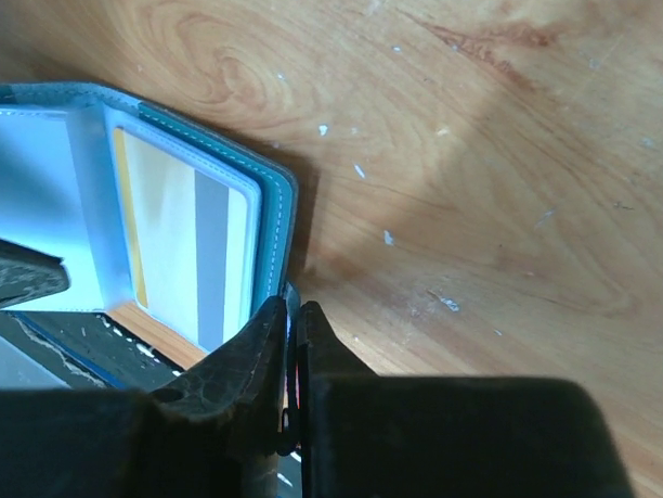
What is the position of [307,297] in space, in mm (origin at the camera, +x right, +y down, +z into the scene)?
(-9, 17, 162)

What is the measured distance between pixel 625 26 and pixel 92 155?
0.139 m

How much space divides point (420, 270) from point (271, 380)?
0.058 meters

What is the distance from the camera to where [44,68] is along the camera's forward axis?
151 millimetres

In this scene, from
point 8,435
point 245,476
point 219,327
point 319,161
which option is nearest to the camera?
point 8,435

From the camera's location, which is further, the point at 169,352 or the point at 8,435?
the point at 169,352

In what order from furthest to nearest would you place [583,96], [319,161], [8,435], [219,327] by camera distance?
[219,327] > [319,161] > [583,96] > [8,435]

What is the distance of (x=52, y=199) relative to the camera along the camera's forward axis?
0.147m

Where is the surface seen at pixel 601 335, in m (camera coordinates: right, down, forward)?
(0.068, 0.022, 0.120)

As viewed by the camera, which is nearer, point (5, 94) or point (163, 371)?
point (5, 94)

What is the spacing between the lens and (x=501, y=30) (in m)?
0.090

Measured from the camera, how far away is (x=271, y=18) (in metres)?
0.108

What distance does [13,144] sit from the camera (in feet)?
0.442

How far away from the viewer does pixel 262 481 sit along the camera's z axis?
0.083 m

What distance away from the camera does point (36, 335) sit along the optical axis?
11.64 inches

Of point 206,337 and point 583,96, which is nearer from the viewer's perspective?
point 583,96

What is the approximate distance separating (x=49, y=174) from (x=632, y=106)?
15.4 centimetres

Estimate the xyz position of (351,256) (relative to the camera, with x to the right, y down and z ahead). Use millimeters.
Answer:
(6, 2, 141)

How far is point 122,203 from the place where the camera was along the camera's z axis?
0.156m

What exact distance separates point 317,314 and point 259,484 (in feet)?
0.176

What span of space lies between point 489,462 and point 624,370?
0.377 feet

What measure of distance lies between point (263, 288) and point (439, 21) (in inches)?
3.48

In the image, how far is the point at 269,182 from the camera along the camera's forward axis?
0.409ft
